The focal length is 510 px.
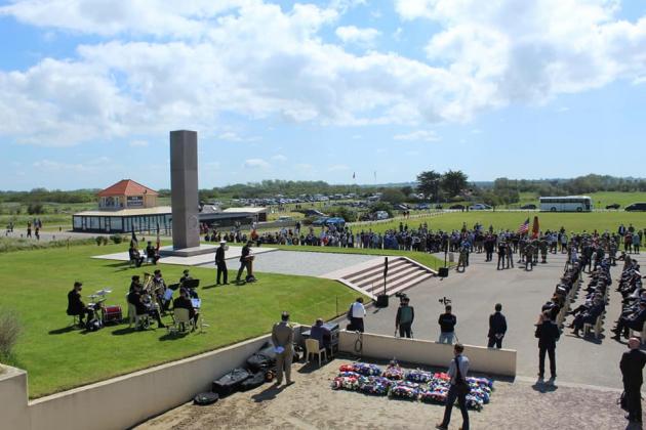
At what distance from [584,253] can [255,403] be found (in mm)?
19711

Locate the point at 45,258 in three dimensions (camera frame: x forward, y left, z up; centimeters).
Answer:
(2597, 1404, -221)

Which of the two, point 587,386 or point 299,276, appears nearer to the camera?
point 587,386

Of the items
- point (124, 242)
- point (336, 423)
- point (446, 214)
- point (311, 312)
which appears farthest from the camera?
point (446, 214)

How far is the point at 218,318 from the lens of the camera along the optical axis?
14164 millimetres

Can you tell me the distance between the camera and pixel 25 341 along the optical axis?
11.9 metres

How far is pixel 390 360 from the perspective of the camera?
12.4 meters

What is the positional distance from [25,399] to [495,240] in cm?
2620

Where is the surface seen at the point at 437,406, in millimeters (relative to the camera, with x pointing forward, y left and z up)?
(9766, -2176, -3659)

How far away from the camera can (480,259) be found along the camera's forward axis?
95.3 ft

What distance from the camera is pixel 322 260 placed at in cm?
2541

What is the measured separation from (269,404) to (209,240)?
26.1 metres

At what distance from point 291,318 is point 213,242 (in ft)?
63.3

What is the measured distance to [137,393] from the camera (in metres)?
9.77

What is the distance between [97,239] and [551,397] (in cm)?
2929

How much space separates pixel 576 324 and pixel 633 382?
5.55 meters

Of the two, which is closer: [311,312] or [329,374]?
[329,374]

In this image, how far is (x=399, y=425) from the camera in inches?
356

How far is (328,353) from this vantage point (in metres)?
12.7

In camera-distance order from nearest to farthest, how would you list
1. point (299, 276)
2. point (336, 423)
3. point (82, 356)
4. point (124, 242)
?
point (336, 423) < point (82, 356) < point (299, 276) < point (124, 242)

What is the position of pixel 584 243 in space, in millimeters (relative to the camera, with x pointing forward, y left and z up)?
(25750, -13147, -1415)

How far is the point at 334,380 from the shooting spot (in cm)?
1107

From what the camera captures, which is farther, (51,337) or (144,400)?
(51,337)
